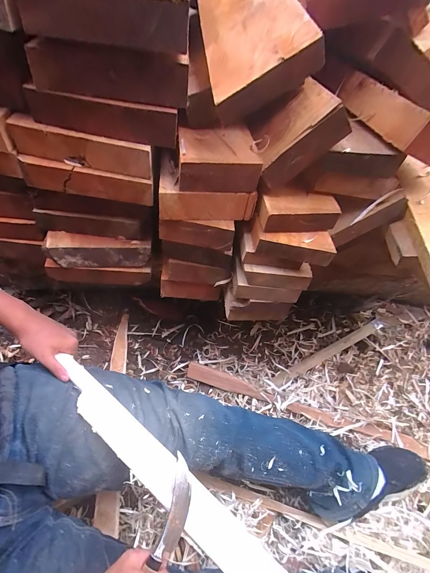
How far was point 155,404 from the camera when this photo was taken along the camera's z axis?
408 millimetres

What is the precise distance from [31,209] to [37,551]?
0.540m

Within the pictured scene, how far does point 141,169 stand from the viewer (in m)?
0.431

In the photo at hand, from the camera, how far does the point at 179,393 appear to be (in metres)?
0.435

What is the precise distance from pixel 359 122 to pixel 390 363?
63.7 cm

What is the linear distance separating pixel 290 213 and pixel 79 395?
43.7 cm

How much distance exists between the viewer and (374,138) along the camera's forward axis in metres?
0.466

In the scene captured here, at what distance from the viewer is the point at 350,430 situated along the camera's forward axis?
658 millimetres

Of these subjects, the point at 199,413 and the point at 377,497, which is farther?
the point at 377,497

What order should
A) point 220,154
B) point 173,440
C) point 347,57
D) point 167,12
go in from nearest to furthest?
point 167,12 < point 173,440 < point 220,154 < point 347,57

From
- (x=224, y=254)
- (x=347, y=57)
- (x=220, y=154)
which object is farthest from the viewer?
(x=347, y=57)

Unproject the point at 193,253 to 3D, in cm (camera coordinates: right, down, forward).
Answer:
(-4.1, -5.3, 49.5)

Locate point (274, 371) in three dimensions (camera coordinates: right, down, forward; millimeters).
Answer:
(162, 242, 725)

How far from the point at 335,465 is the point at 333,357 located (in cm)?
35.2

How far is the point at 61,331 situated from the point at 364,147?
0.558m

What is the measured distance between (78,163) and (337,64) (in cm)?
46.1

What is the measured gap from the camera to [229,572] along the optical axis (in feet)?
0.861

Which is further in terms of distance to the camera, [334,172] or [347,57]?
[347,57]

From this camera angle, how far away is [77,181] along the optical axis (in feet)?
1.504

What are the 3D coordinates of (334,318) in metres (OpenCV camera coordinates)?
(0.377, 0.116, 0.882)

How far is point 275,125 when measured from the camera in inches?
18.86

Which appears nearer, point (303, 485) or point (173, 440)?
point (173, 440)

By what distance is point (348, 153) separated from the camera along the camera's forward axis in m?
0.449
